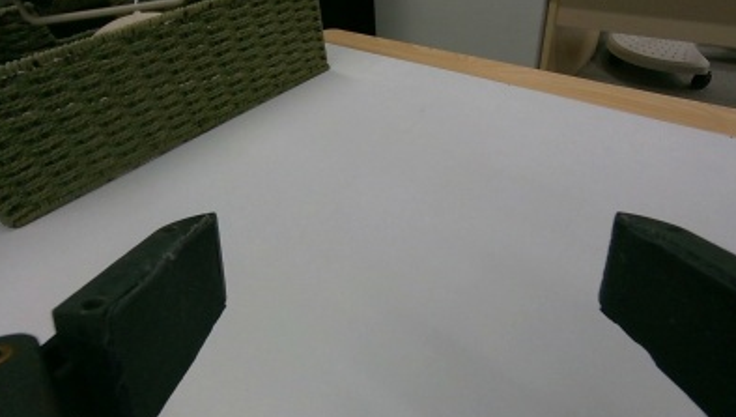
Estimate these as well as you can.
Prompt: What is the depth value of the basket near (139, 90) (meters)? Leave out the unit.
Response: 0.375

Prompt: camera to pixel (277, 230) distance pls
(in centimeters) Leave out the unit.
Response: 30.7

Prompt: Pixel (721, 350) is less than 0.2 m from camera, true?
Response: yes

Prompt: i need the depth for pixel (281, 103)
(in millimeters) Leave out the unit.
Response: 468

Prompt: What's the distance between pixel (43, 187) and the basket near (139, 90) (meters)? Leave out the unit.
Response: 0.115

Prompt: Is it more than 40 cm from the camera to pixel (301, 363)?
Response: no

